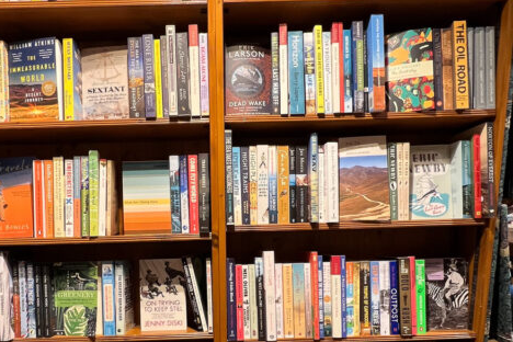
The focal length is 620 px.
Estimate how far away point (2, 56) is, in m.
1.536
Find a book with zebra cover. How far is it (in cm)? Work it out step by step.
Location: (447, 294)
Edges: (446, 257), (448, 330)
Span in the image = sqrt((448 - 446)^2 + (330 - 257)^2) = 73 px
True span ≈ 18.7 cm
Depth = focal length * true span / span in the image = 620 * 18.7 / 73 = 158.8 cm
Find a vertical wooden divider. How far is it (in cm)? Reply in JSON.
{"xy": [215, 204], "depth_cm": 151.8}
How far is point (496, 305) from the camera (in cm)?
158.8
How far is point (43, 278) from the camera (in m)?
1.582
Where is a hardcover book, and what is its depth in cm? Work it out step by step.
Location: (364, 179)
Edges: (362, 137), (366, 220)
Span in the image = sqrt((366 - 362)^2 + (220 - 137)^2) = 83 px
True span ≈ 21.0 cm
Depth = focal length * true span / span in the image = 620 * 21.0 / 83 = 156.9 cm
